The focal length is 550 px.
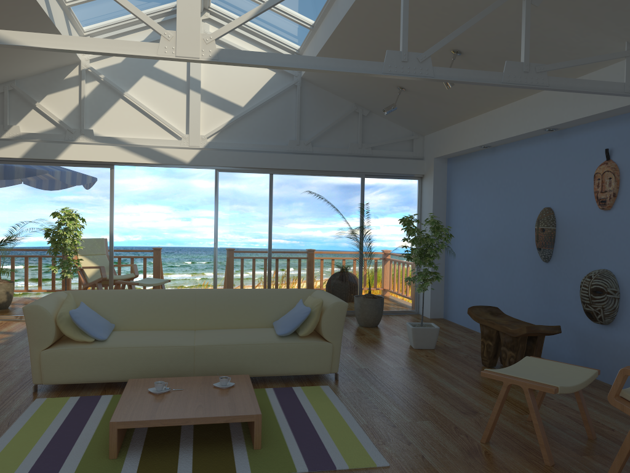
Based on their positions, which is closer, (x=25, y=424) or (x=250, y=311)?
(x=25, y=424)

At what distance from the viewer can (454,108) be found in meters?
6.34

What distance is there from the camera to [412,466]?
113 inches

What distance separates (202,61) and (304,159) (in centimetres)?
415

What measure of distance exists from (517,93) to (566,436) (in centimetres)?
333

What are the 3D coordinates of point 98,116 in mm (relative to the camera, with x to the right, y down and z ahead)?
(-2747, -1528, 6930)

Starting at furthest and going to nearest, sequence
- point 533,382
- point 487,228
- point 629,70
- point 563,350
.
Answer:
point 487,228
point 563,350
point 629,70
point 533,382

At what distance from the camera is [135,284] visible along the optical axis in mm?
7363

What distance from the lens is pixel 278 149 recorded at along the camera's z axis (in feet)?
24.1

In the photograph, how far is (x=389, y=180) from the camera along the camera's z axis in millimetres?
7775

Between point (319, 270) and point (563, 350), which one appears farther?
point (319, 270)

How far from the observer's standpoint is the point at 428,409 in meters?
3.78

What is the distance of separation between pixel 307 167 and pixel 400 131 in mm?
1467

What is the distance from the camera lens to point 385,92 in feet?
22.0

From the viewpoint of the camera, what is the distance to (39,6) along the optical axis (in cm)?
510

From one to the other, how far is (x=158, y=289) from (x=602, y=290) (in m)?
3.75

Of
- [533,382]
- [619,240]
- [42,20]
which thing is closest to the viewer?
[533,382]

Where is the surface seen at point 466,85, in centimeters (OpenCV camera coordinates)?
(156, -156, 562)

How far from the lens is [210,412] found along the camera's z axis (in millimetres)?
3023

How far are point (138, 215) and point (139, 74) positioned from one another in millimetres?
6739

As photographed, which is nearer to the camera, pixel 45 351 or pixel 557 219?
pixel 45 351

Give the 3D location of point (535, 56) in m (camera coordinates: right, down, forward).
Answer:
(1.84, -1.50, 4.56)

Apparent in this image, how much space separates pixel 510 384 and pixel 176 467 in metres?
1.87
